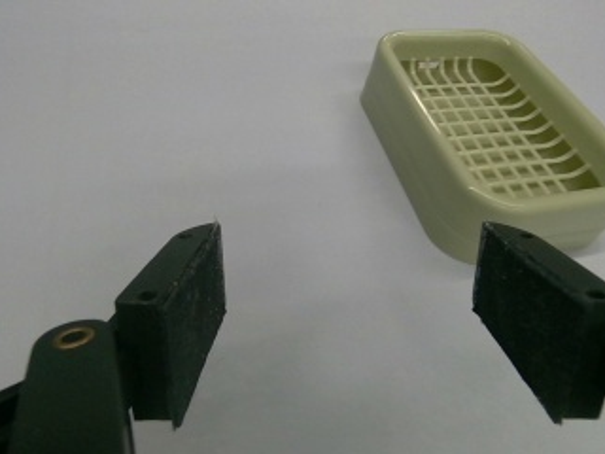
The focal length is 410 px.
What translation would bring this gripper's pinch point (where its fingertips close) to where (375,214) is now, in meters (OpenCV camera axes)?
(0.020, -0.013, 0.062)

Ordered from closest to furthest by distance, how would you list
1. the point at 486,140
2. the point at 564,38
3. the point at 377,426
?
1. the point at 377,426
2. the point at 486,140
3. the point at 564,38

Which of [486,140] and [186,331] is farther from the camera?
[486,140]

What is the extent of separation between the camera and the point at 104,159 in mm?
178

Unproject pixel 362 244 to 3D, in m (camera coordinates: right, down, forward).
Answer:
(0.024, 0.007, 0.165)

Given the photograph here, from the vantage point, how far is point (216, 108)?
20.6cm

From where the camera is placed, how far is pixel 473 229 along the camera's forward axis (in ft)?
0.505

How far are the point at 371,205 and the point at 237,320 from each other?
77mm

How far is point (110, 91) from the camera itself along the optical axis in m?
0.205

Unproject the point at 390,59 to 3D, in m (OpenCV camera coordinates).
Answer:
(0.041, -0.078, 0.191)

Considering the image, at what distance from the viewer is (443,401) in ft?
0.432

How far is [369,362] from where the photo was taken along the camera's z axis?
13.7cm

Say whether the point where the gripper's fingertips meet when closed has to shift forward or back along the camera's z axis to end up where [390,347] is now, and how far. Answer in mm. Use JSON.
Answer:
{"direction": "forward", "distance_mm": 28}

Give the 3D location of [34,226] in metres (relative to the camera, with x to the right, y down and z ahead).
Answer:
(-0.100, 0.000, 0.154)

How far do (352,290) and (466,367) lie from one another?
0.047 m

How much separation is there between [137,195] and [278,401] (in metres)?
0.099

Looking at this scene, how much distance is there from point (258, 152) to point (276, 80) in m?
0.058

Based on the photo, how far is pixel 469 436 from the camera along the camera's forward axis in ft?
0.413

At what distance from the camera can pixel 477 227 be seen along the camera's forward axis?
0.153 metres

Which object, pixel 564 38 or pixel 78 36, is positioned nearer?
pixel 78 36

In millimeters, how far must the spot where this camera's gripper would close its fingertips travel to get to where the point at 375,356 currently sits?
46

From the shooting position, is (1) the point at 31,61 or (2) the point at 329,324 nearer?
(2) the point at 329,324

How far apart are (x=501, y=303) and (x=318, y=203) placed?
9.9 centimetres

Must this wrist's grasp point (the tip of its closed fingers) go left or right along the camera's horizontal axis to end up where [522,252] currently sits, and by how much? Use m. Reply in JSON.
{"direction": "right", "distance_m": 0.034}

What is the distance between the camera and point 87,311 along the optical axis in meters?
0.137

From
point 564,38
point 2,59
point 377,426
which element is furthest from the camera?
point 564,38

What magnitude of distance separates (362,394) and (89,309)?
9.4 centimetres
